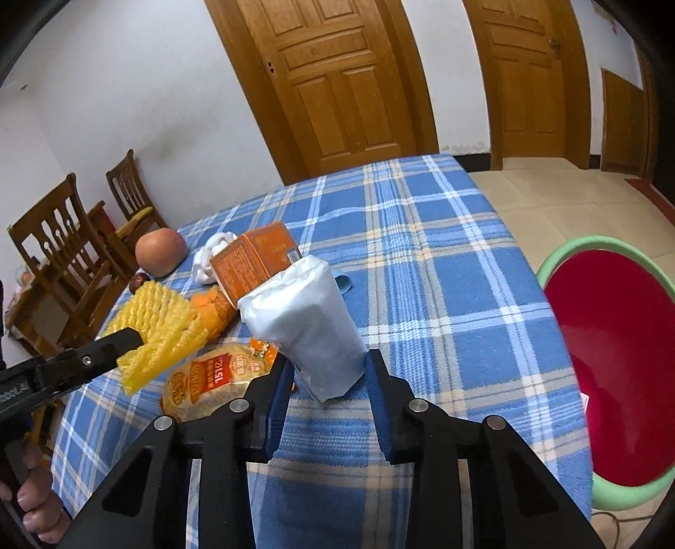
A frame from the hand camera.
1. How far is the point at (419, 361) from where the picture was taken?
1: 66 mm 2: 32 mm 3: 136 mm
3
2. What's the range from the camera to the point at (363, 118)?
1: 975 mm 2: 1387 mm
2
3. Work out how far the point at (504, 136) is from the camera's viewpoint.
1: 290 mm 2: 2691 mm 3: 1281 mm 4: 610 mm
3
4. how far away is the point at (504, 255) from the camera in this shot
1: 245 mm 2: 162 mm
2
